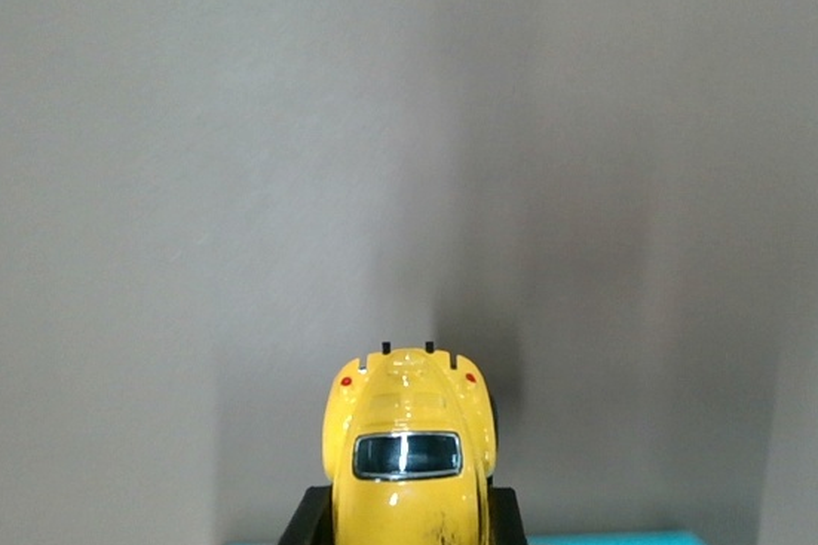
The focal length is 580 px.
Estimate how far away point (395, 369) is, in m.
0.153
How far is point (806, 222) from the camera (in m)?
0.334
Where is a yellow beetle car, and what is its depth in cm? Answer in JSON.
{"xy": [409, 435], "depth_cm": 13.7}
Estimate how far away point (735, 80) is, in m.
0.317
